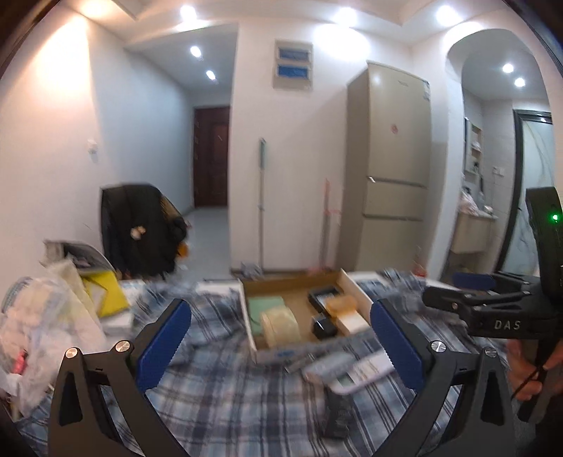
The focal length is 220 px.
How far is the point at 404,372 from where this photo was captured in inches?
2.55

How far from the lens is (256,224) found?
179.3 centimetres

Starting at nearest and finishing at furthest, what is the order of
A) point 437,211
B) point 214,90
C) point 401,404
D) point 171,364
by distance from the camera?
point 401,404, point 171,364, point 437,211, point 214,90

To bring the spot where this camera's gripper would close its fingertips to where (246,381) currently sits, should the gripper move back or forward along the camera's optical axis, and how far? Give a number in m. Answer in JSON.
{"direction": "forward", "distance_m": 0.124}

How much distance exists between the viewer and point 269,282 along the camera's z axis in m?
0.450

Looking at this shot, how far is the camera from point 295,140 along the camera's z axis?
159.2 centimetres

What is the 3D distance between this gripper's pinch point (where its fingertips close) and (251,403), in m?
0.208

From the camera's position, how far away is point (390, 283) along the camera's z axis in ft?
1.684

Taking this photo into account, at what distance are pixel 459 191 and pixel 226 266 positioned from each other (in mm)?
2288

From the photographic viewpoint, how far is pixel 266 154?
5.312 feet

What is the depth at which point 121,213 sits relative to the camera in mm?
1125

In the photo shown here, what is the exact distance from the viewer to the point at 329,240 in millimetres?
1873

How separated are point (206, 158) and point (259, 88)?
289.6 centimetres

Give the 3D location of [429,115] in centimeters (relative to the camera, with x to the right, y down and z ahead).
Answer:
(104.8, -86.1, 107.5)

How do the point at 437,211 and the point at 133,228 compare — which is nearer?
the point at 133,228

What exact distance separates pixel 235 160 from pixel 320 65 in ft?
3.620

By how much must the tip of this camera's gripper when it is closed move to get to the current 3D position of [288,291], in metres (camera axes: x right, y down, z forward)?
(0.015, 0.084, 0.337)

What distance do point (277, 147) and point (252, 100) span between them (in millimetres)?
447

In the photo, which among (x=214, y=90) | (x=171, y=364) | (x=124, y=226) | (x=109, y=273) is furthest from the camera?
(x=214, y=90)

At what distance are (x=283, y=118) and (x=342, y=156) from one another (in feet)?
1.866

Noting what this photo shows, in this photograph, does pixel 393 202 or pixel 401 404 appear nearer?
pixel 401 404

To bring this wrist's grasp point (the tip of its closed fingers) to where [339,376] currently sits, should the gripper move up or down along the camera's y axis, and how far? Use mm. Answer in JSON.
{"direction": "down", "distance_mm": 162}

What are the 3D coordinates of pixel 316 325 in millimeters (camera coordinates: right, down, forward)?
(60, 152, 347)

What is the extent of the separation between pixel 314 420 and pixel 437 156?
6.304ft

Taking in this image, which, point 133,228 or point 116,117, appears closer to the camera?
point 133,228

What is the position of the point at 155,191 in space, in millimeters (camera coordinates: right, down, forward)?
(-855, -316, 1272)

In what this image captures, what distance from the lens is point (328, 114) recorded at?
5.007 ft
